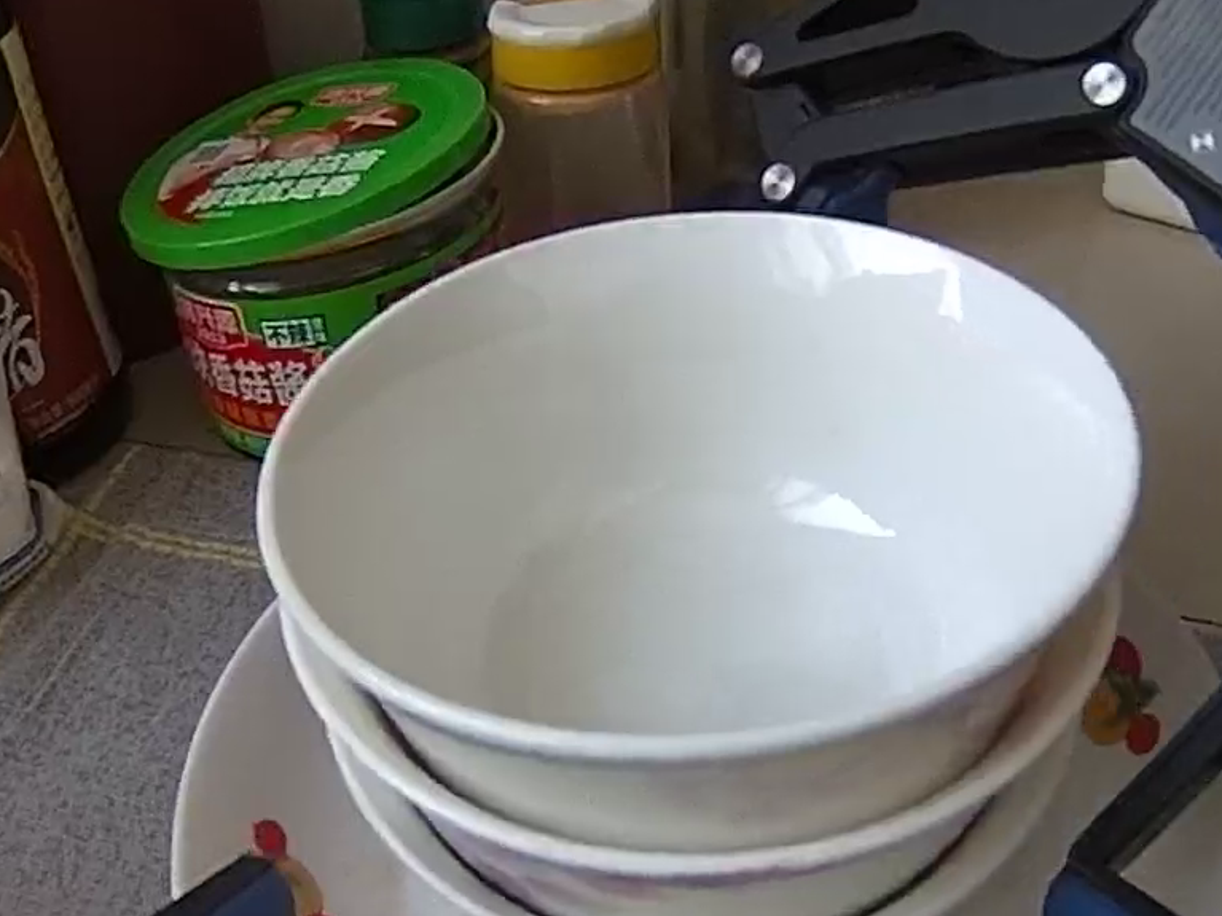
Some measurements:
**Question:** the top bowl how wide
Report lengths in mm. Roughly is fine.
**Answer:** 95mm

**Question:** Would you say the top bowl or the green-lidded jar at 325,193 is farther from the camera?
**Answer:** the green-lidded jar

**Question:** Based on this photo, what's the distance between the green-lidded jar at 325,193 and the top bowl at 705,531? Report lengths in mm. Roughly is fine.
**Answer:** 150mm

